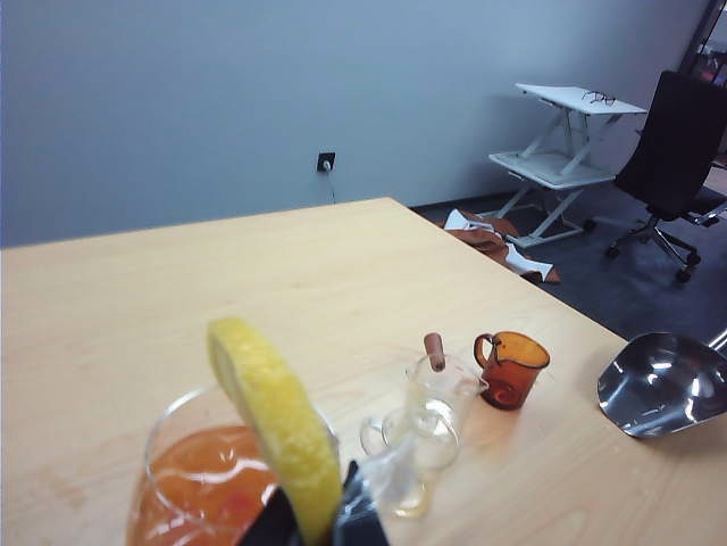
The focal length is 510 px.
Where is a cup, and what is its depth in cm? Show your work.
Location: (516, 361)
Endpoints: (482, 397), (522, 335)
Span in the image = √((522 - 482)² + (397 - 335)²) = 74 px
Actual span ≈ 7.6 cm
Distance from the camera = focal length × actual span / span in the image = 510 × 7.6 / 74 = 52.4 cm
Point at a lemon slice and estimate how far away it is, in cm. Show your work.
Location: (266, 393)
Endpoints: (258, 438), (314, 408)
Span in the image = √((314 - 258)² + (438 - 408)²) = 64 px
Actual span ≈ 1.0 cm
Distance from the camera = focal length × actual span / span in the image = 510 × 1.0 / 64 = 8.0 cm
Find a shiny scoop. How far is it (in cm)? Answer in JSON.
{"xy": [665, 383], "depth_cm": 59.6}
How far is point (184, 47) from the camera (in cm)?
163.3
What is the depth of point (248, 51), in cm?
178.9
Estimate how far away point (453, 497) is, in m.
0.420
